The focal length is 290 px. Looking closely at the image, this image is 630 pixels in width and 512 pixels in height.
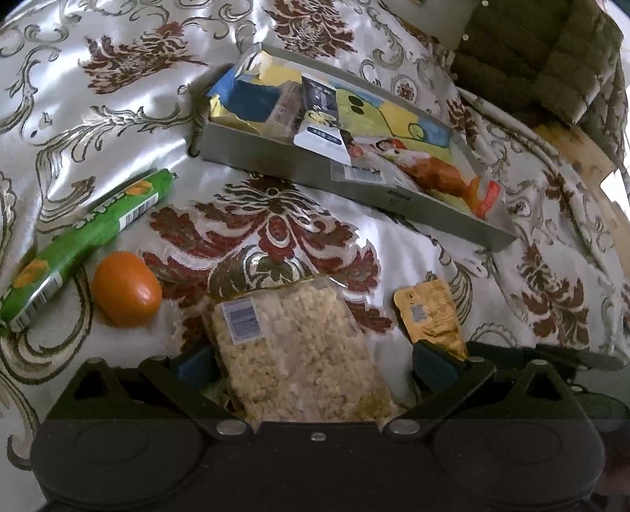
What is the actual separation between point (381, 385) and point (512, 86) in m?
0.759

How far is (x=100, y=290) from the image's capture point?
0.096 meters

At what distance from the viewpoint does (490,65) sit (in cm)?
52.7

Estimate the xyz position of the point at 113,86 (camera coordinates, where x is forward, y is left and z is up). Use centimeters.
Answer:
(17.8, 18.5, 16.8)

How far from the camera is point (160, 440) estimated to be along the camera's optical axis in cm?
4.9

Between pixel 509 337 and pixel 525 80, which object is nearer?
pixel 509 337

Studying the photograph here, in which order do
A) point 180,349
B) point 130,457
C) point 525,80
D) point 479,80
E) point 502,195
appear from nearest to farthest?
1. point 130,457
2. point 180,349
3. point 502,195
4. point 525,80
5. point 479,80

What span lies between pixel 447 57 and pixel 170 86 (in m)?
0.825

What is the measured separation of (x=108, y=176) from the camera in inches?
5.28

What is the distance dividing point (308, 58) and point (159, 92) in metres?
0.252

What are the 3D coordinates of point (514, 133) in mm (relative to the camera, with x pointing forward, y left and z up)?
(491, -432, 304)

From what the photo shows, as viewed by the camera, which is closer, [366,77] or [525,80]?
[366,77]

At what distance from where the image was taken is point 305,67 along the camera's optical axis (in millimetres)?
345

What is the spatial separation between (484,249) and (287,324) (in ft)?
0.894

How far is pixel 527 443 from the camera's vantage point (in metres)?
0.044

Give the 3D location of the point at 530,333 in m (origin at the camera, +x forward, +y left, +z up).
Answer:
(0.223, -0.201, -0.059)

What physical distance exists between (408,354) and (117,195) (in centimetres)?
19.9

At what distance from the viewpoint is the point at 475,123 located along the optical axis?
0.521m

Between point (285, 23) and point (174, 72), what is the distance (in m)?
0.264

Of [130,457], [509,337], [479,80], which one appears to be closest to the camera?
[130,457]

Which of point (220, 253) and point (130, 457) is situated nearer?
point (130, 457)

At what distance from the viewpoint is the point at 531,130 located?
1.499ft

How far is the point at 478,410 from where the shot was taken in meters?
0.060
